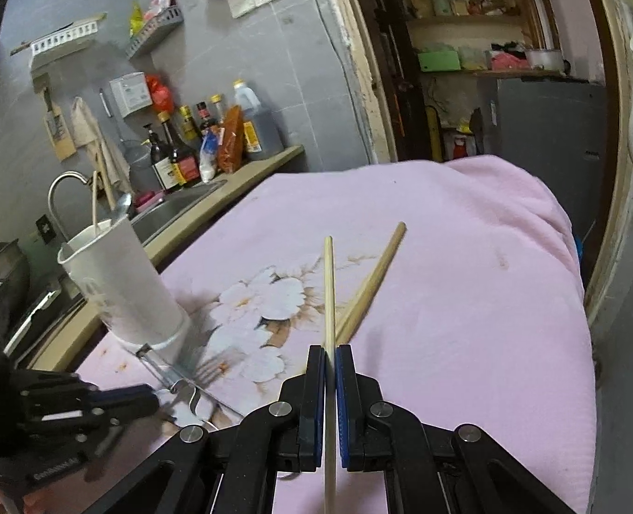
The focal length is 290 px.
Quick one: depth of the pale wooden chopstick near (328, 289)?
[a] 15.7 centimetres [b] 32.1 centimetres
a

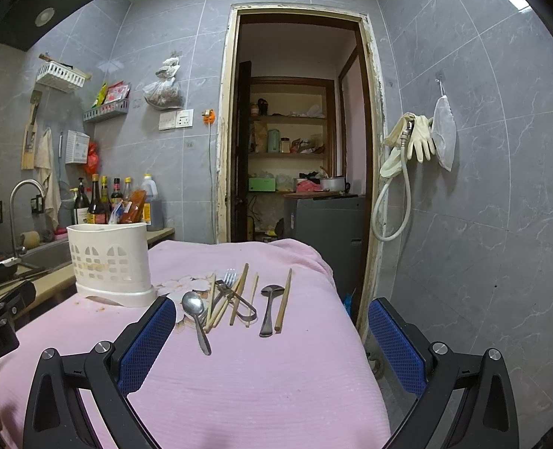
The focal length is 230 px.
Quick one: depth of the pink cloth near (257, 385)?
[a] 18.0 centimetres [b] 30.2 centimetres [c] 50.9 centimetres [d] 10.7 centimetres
a

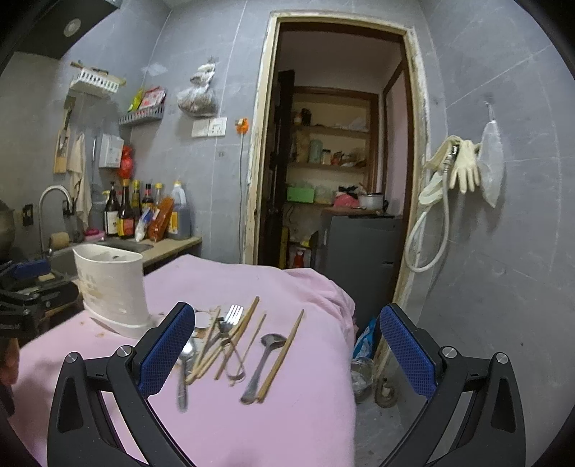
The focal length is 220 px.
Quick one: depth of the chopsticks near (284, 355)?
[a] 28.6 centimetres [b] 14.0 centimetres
a

